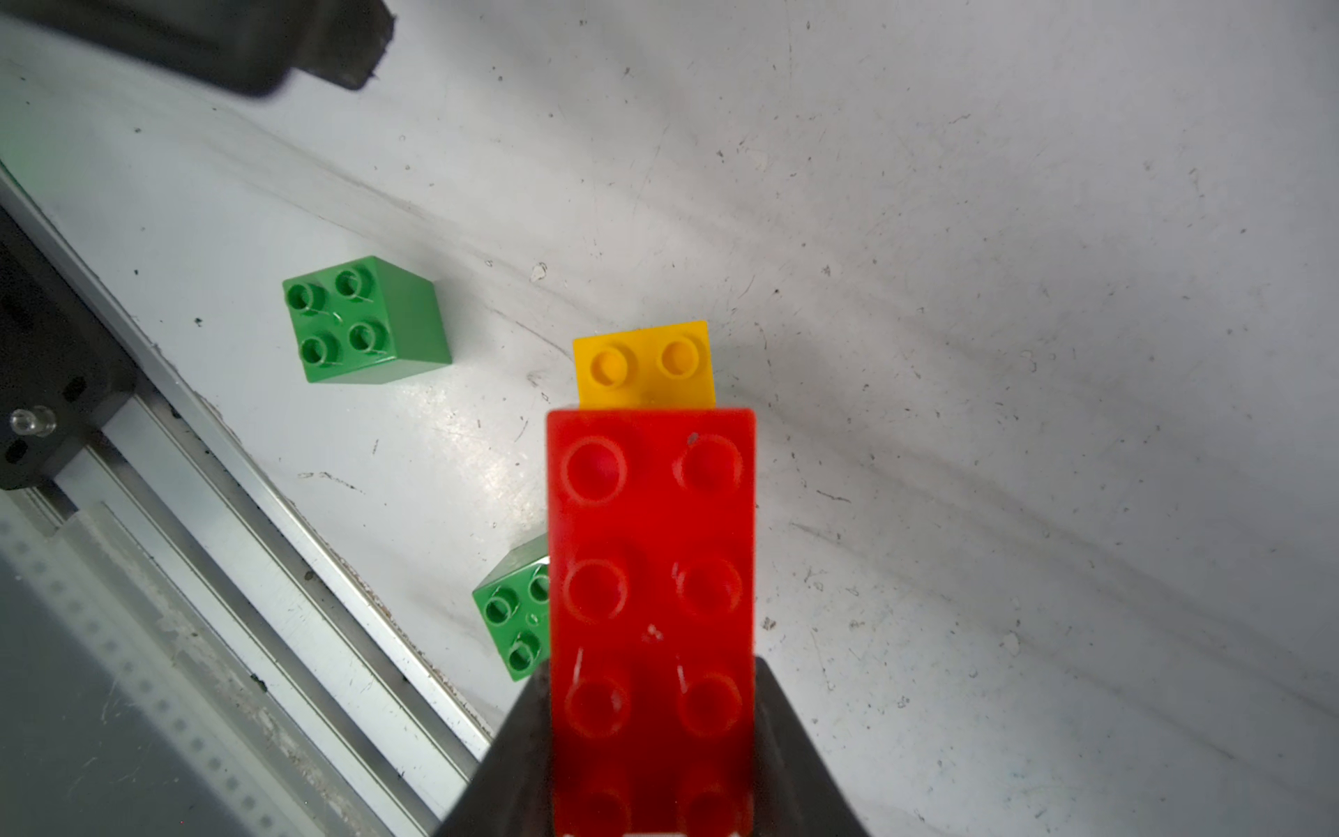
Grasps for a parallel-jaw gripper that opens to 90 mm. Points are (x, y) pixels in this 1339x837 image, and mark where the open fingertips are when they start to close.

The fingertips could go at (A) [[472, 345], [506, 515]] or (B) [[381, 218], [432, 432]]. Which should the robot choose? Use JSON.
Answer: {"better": "B", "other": "slips"}

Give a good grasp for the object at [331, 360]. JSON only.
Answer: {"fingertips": [[372, 244], [404, 417]]}

